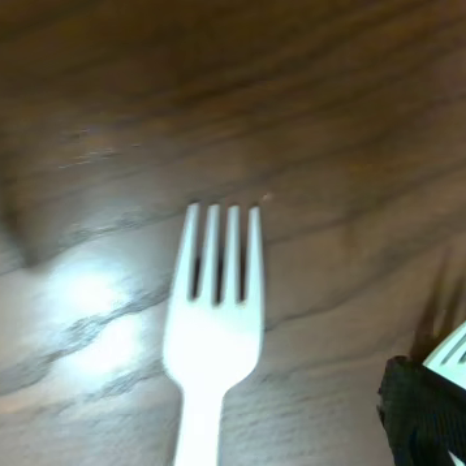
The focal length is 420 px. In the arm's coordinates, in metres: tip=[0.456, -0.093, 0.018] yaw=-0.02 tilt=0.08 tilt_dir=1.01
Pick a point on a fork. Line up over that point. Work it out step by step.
Fork: pixel (214, 324)
Spot straight below the gripper: (175, 317)
Error right in the image ≈ 0.011 m
Error up in the image ≈ -0.003 m
Image right, in the arm's axes = (cos(yaw), sin(yaw)) = (cos(-0.02), sin(-0.02)) = (1.000, -0.020)
Image up, in the arm's axes = (-sin(yaw), cos(yaw)) = (0.020, 1.000)
Move = error right · image right + error up · image up = 0.011 · (1.000, -0.020) + (-0.003) · (0.020, 1.000) = (0.011, -0.003) m
Target = tip + move = (0.456, -0.093) + (0.011, -0.003) = (0.467, -0.096) m
Length of the move = √(0.011² + (-0.003)²) = 0.011 m
Lined up to begin with (within 0.02 m)? 0.011 < 0.02, so yes
